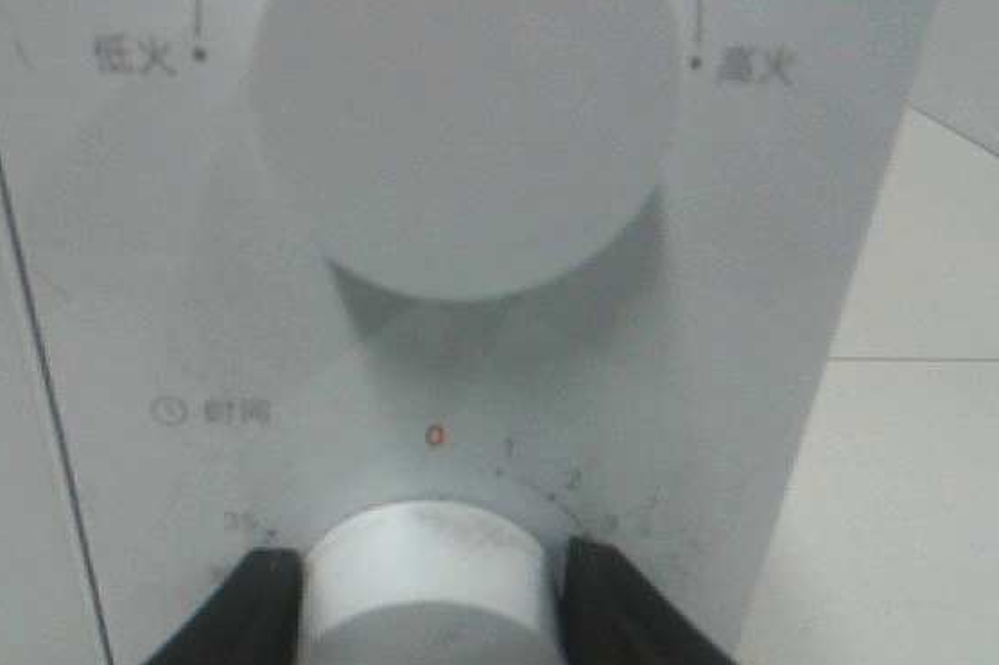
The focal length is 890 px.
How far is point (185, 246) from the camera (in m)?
0.098
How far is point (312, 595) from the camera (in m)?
0.113
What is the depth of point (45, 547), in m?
0.120
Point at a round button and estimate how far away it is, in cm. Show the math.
Position in the image: (463, 137)
Edge pixels: (257, 141), (668, 141)
Apparent span = 668 - 257 = 411 px
Actual span ≈ 3.5 cm
Distance from the camera = focal length * actual span / apparent span = 890 * 3.5 / 411 = 7.6 cm
